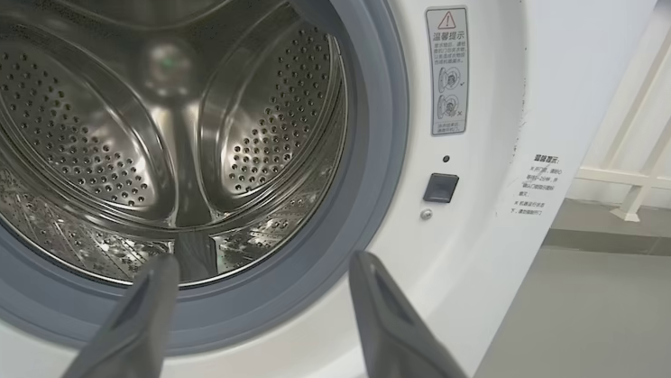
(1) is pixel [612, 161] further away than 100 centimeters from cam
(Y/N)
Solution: Y
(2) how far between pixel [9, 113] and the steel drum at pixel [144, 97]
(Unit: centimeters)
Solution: About 19.8 centimeters, straight-line.
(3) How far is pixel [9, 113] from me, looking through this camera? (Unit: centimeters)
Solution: It's 57.0 centimeters away.
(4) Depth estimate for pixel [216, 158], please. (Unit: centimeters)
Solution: I'd say 67.1 centimeters.
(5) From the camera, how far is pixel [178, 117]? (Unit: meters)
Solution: That's 0.622 meters.
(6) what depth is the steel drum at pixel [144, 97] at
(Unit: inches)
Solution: Roughly 23.6 inches.
